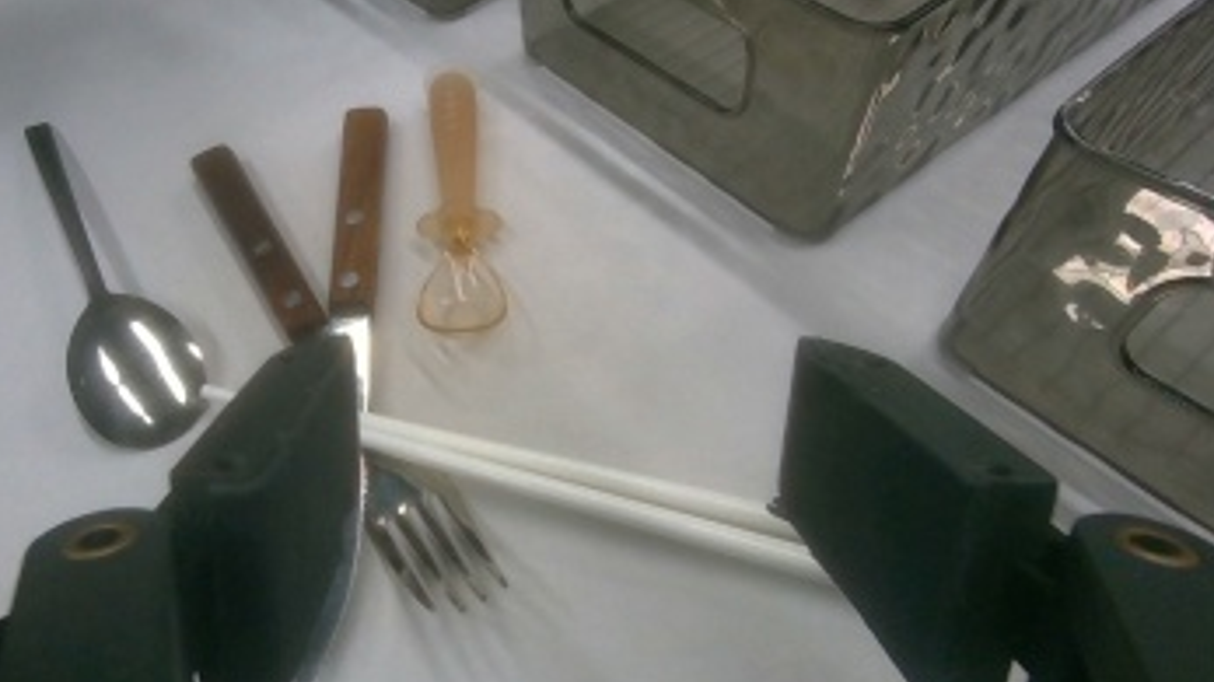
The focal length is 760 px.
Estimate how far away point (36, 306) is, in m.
0.255
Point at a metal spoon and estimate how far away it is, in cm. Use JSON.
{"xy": [134, 361], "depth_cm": 22.3}
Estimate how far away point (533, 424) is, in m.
0.211
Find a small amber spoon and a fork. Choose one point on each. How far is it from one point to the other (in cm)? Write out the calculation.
Small amber spoon: pixel (463, 302), depth: about 23.8 cm
Fork: pixel (418, 522), depth: about 19.5 cm
Offset in the image plane: about 5.9 cm
Depth offset = 23.8 - 19.5 = 4.3 cm
Total distance = sqrt(offset in the image plane^2 + depth offset^2) = sqrt(5.9^2 + 4.3^2) = 7.3 cm
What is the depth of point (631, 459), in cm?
20.2
